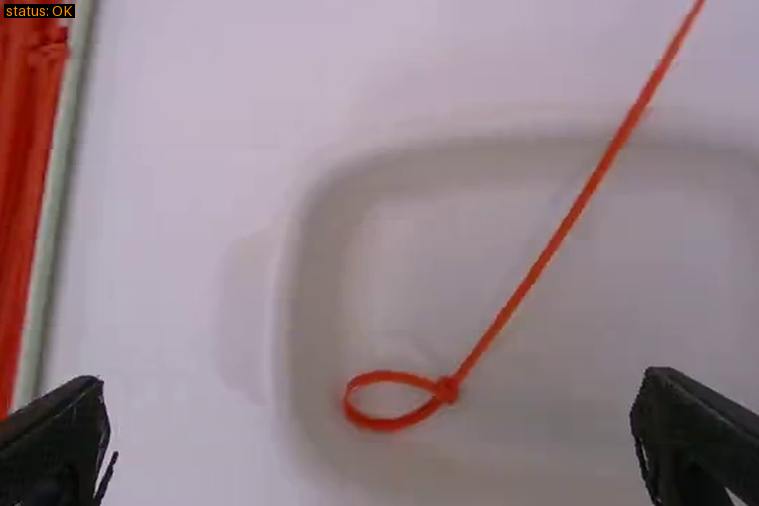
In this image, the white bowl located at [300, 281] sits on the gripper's left.
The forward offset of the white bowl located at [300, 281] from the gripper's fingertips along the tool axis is 10.8cm.
